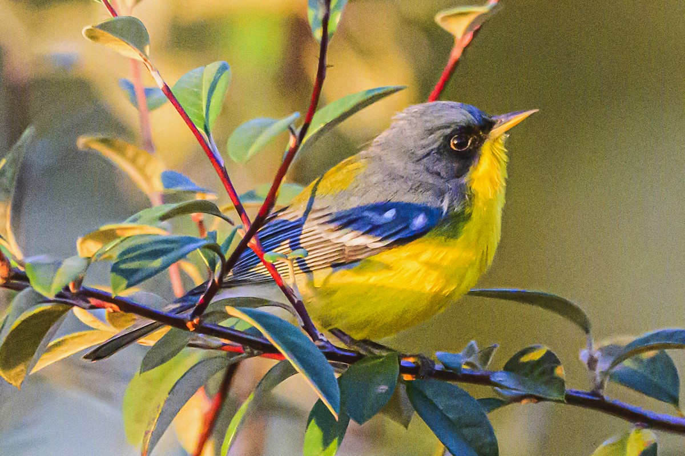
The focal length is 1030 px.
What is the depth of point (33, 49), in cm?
29.8
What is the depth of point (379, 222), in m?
0.23
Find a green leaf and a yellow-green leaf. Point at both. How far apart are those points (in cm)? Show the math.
Green leaf: pixel (540, 302), depth ≈ 19.9 cm
Yellow-green leaf: pixel (129, 161), depth ≈ 21.0 cm
Difference across the image ≈ 8.6 cm
Depth difference = 21.0 − 19.9 = 1.1 cm
Total distance = √(difference across the image² + depth difference²) = √(8.6² + 1.1²) = 8.7 cm
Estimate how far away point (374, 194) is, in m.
0.24
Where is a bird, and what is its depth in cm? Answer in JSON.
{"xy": [381, 228], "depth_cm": 22.9}
